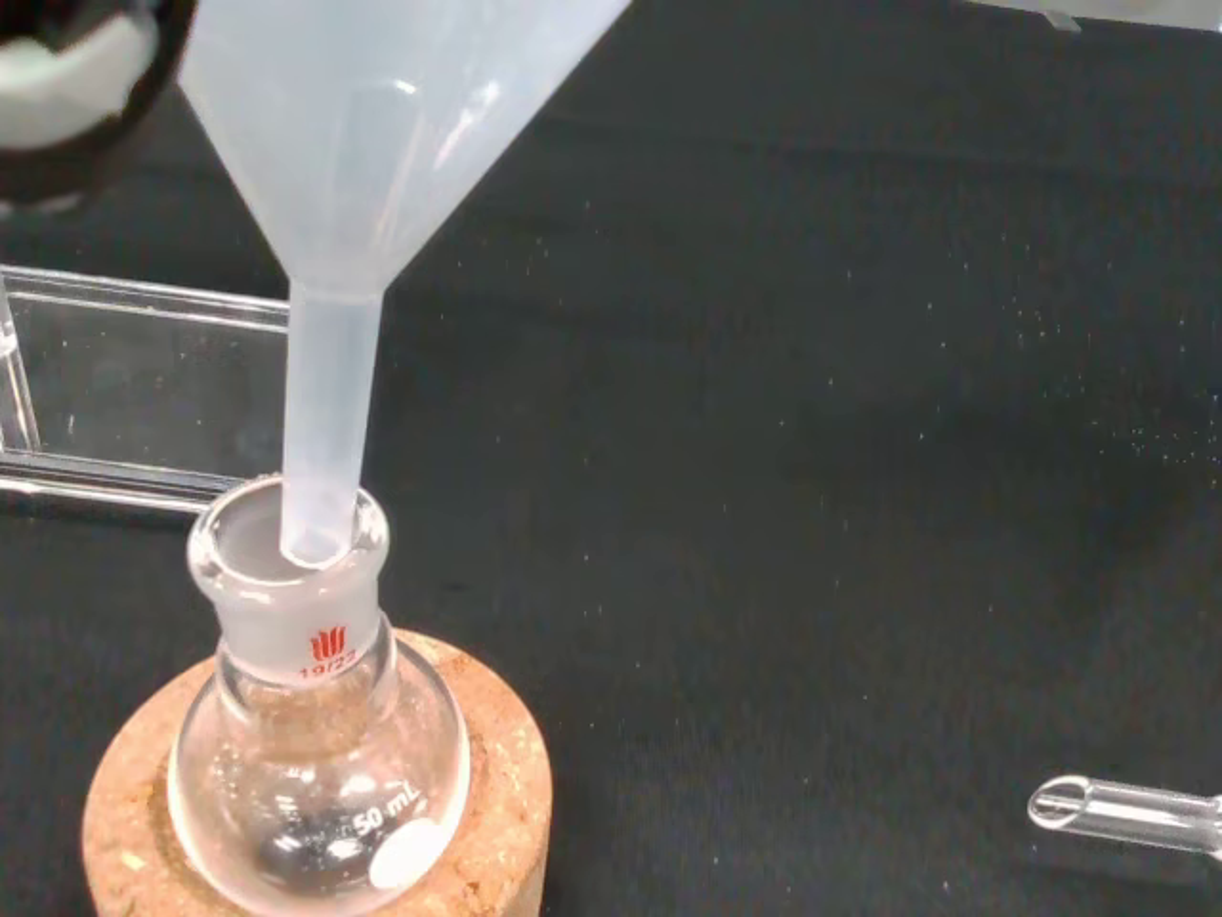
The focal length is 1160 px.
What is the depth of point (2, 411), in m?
0.32
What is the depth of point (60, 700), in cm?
25.0
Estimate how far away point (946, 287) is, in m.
0.46
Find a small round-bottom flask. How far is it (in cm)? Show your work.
Location: (319, 759)
Opposite edges: (200, 690), (459, 713)
Size in pixels = √((459 − 200)² + (713 − 690)²) = 260 px
True size ≈ 4.2 cm
Distance from the camera = focal length × true size ÷ size in pixels = 1160 × 4.2 ÷ 260 = 18.7 cm
